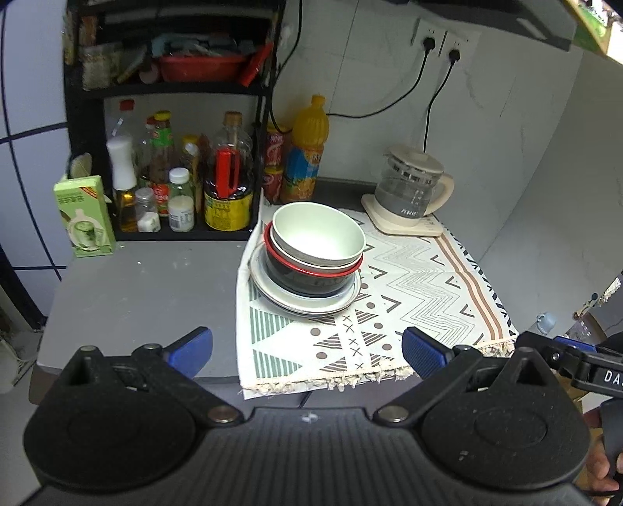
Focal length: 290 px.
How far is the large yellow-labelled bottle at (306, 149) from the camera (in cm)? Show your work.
True size ≈ 6.8 cm
Edge pixels: (292, 147), (322, 153)
Apparent size = √((322 − 292)² + (153 − 147)²) = 31 px
Distance = focal length × true size / apparent size = 290 × 6.8 / 31 = 63.6 cm
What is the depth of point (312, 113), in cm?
57.0
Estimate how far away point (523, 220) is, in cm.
100.3
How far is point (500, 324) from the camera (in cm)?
56.8
